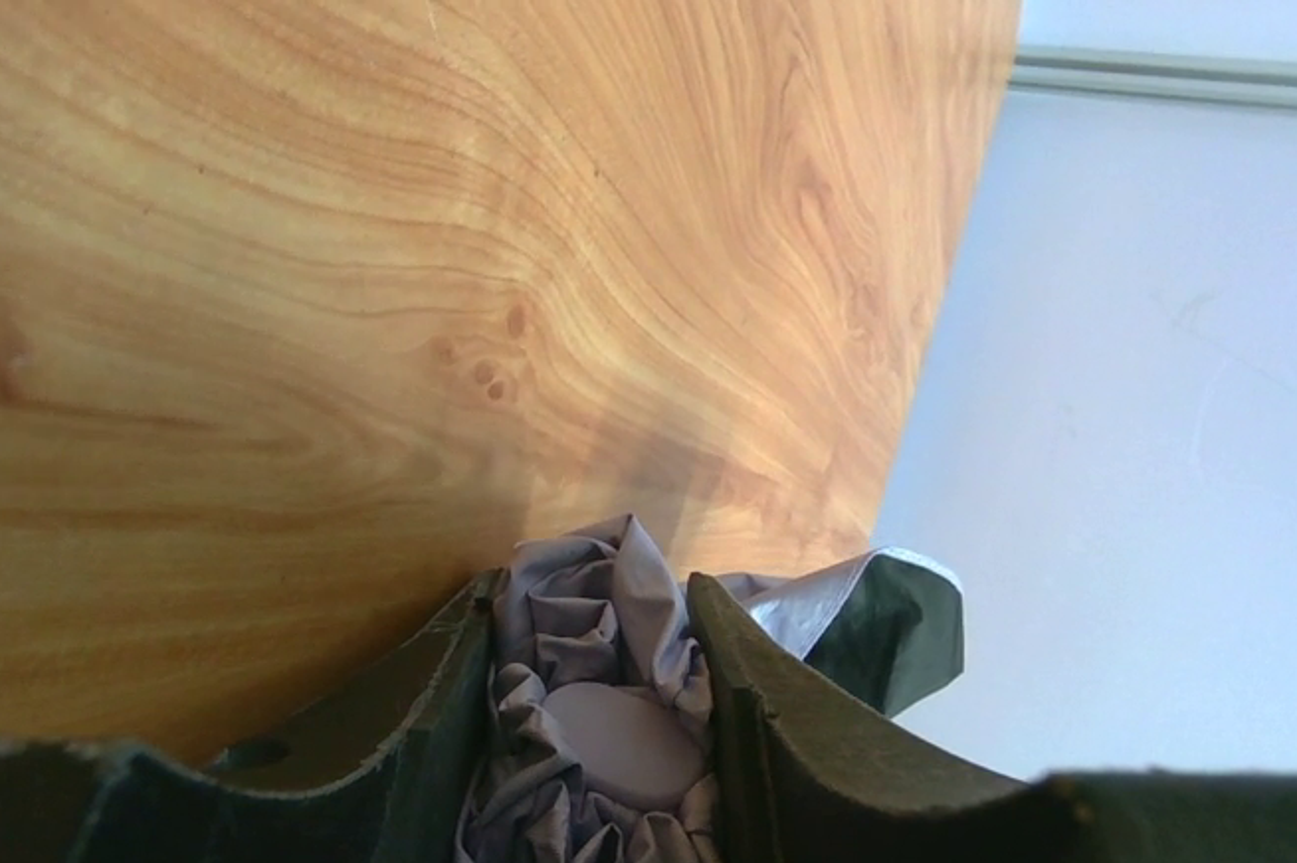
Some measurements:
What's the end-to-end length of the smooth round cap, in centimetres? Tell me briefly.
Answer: Maybe 2.2 cm.
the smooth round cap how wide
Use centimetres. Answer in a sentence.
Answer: That'd be about 1.4 cm.
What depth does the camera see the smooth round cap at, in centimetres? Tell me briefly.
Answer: Depth: 11.0 cm.
